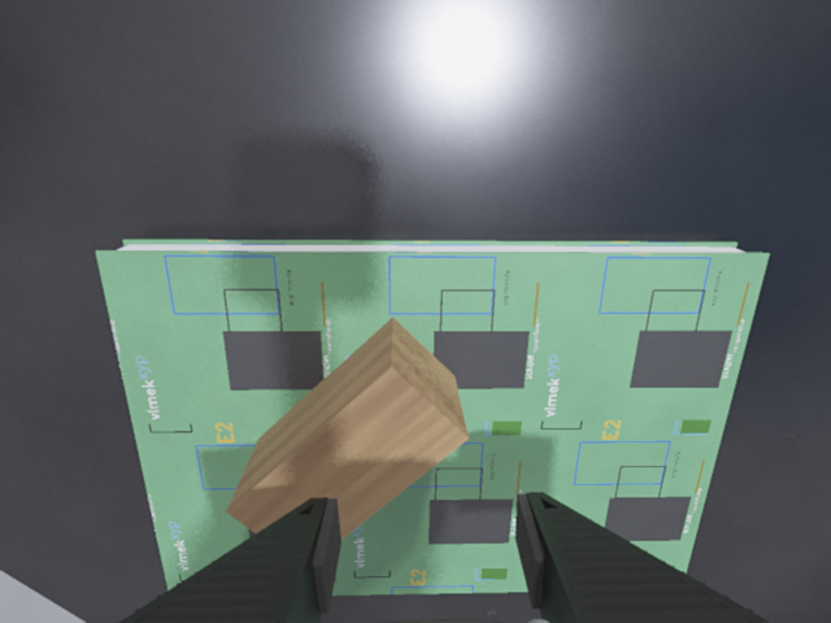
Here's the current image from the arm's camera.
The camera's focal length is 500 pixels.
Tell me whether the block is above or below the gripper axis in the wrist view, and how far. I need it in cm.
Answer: 1.9 up
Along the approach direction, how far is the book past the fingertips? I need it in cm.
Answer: 4.8
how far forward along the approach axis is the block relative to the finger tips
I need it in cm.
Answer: 1.0
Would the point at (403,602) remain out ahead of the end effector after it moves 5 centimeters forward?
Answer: Yes
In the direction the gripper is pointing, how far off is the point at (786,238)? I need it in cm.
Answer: 6.7
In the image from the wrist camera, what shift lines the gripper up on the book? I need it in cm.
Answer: 3.3 right / 2.6 up
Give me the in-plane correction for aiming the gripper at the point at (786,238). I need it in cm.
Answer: 12.6 right / 6.1 up
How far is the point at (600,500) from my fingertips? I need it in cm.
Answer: 9.1
